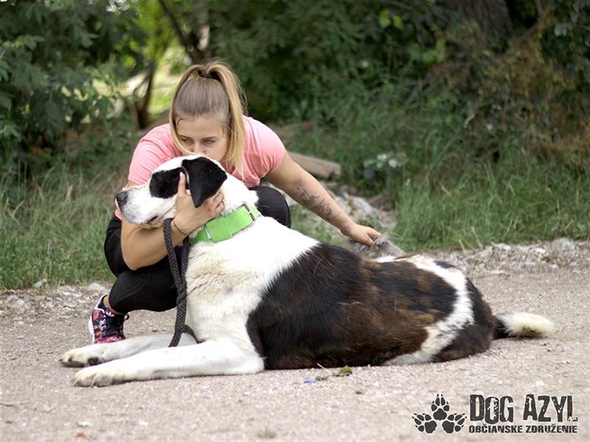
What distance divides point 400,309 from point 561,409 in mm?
1467

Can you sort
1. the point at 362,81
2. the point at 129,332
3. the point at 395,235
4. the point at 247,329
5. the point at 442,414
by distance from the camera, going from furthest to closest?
1. the point at 362,81
2. the point at 395,235
3. the point at 129,332
4. the point at 247,329
5. the point at 442,414

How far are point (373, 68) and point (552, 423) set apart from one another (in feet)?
41.3

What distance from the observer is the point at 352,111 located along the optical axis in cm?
1792

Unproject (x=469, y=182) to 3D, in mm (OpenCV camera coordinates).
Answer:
(1583, -351, 16109)

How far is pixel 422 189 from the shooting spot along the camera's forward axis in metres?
15.9

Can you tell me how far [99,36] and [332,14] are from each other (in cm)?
296

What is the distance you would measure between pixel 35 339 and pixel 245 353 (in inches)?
93.7

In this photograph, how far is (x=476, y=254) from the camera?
13789mm

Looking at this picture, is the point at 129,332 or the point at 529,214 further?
the point at 529,214

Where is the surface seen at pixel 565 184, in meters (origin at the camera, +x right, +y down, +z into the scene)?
(2.30, -0.31, 15.13)

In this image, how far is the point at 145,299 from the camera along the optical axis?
341 inches

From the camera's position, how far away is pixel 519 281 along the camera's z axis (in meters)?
12.6

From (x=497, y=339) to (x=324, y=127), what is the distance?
8.92 meters

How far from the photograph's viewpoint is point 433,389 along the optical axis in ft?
23.4

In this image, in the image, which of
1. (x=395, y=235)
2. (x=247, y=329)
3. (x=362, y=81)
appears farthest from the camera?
(x=362, y=81)

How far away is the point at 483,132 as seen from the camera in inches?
661

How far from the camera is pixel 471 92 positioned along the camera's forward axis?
17344mm

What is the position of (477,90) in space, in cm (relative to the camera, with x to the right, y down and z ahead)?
(176, -126, 1708)

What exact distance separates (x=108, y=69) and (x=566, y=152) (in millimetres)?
4009

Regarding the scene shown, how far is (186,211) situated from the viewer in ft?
25.6

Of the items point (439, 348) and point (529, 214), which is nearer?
point (439, 348)

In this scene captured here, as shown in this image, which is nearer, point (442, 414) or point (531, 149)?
point (442, 414)
